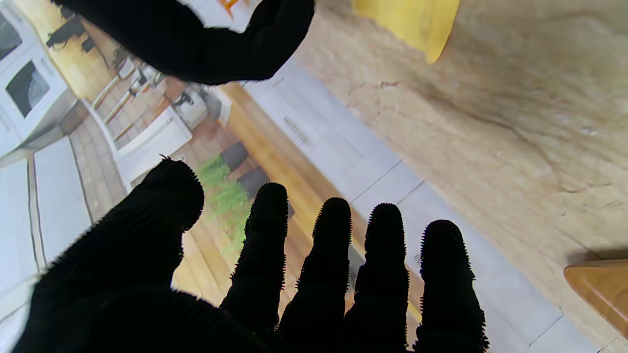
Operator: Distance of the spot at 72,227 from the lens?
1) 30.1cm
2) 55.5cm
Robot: 2)
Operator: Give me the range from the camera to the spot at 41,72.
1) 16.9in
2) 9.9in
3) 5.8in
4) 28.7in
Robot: 4)
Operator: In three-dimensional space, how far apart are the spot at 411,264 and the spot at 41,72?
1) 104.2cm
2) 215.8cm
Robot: 1)
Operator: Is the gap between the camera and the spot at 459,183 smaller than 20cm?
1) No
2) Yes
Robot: 1)
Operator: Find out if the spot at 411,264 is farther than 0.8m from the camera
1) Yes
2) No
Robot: 2)
